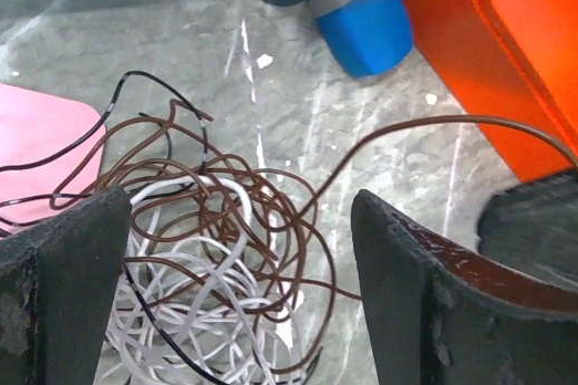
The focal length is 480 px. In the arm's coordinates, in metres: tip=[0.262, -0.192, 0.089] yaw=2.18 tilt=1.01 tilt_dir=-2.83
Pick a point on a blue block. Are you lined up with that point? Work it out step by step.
Blue block: at (362, 22)
Spot straight below the gripper: (175, 187)
Error right in the picture: about 0.090 m
Error up in the picture: about 0.084 m
Picture right, in the arm's axes = (cos(yaw), sin(yaw)) = (cos(2.18), sin(2.18)) = (-0.572, 0.820)
Picture up, in the arm's axes = (-sin(yaw), cos(yaw)) = (-0.820, -0.572)
Move = error right * picture right + error up * picture up = 0.090 * (-0.572, 0.820) + 0.084 * (-0.820, -0.572) = (-0.120, 0.026) m
Goal = tip + move = (0.262, -0.192) + (-0.120, 0.026) = (0.142, -0.166) m
Distance to move = sqrt((-0.120)^2 + 0.026^2) = 0.123 m
Lined up (within 0.02 m)? 0.123 >= 0.02, so no
